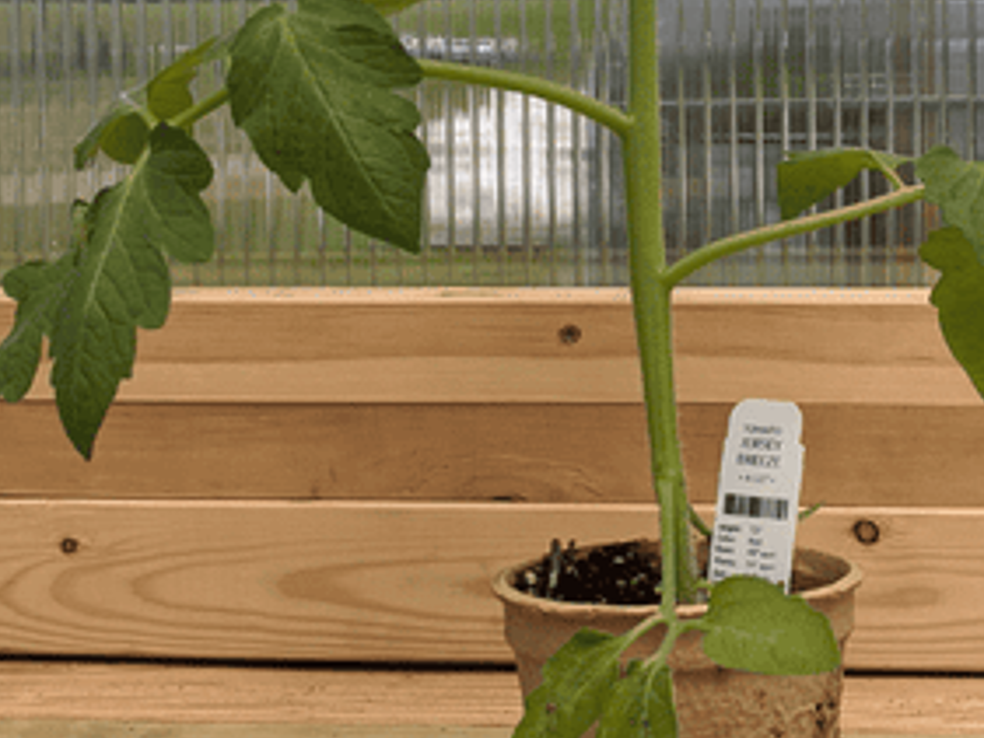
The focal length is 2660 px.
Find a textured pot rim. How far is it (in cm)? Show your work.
Position in the image: (691, 610)
Edges: (502, 599), (863, 578)
Size in the image = √((863 − 502)² + (599 − 578)²) = 362 px
True size ≈ 8.7 cm
Distance = focal length × true size ÷ size in the image = 2660 × 8.7 ÷ 362 = 63.9 cm
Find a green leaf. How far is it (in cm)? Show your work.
Position in the image: (124, 278)
Edges: (64, 431), (183, 134)
Size in the image = √((183 − 64)² + (431 − 134)²) = 320 px
True size ≈ 7.0 cm
Distance = focal length × true size ÷ size in the image = 2660 × 7.0 ÷ 320 = 58.2 cm
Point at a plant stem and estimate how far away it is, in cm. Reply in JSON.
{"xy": [649, 54], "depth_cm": 64.0}
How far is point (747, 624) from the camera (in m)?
0.586
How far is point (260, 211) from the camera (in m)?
0.839
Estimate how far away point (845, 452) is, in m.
0.802
